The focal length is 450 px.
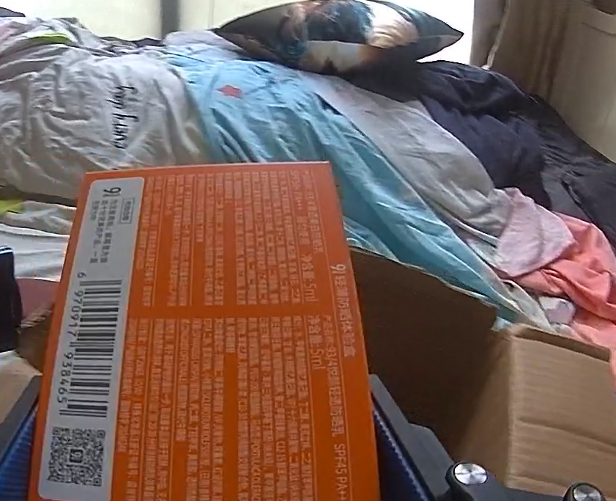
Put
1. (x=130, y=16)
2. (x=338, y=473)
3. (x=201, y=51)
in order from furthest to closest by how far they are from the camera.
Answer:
(x=130, y=16)
(x=201, y=51)
(x=338, y=473)

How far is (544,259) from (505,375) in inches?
16.33

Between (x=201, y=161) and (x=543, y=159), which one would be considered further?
(x=543, y=159)

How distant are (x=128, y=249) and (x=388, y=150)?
0.57 meters

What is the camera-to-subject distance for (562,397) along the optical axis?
0.21 m

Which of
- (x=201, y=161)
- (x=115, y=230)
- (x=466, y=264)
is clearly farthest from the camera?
(x=201, y=161)

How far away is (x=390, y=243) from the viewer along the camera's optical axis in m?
0.56

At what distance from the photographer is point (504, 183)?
25.59 inches

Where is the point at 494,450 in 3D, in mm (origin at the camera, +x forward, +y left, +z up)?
(203, -102, -99)

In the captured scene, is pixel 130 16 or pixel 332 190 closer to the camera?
pixel 332 190

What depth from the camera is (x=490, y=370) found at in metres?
0.26

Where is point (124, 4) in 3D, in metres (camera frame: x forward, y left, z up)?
(1.166, 0.525, 0.779)

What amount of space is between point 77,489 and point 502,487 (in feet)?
0.28

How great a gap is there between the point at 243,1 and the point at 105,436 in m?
1.41

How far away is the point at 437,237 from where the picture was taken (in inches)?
21.78

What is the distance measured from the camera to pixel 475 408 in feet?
0.86

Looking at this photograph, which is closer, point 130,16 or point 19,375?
point 19,375

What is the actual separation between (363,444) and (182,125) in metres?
0.57

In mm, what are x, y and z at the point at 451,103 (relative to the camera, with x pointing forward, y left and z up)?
(738, -262, 253)

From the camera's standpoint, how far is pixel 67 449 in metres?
0.08

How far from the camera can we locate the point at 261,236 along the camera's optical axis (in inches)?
4.46

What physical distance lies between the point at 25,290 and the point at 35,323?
24.5 centimetres

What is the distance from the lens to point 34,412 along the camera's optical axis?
0.272ft
